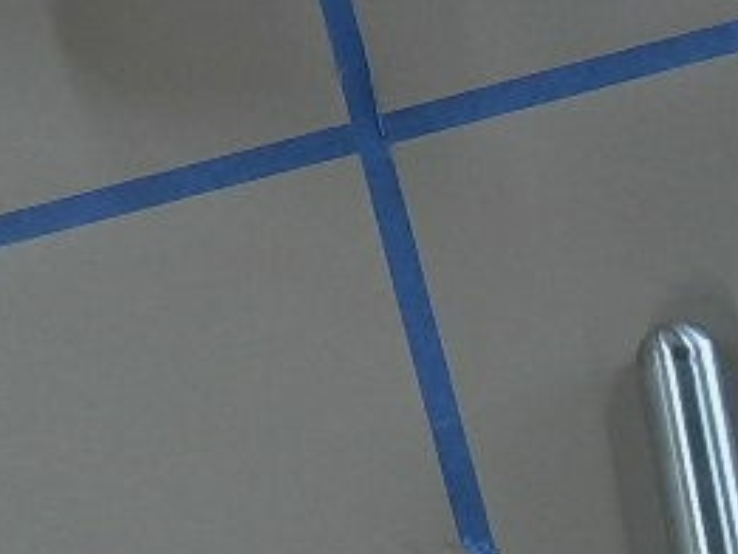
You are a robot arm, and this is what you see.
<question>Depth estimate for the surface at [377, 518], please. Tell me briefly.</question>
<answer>Close to 40.1 cm.</answer>
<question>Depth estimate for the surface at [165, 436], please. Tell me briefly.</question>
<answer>Close to 40.9 cm.</answer>
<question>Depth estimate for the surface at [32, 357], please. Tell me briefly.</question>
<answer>Close to 41.6 cm.</answer>
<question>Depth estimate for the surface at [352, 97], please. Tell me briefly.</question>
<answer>Close to 41.5 cm.</answer>
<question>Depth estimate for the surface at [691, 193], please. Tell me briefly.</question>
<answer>Close to 40.3 cm.</answer>
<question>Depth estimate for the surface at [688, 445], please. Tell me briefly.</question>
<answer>Close to 38.1 cm.</answer>
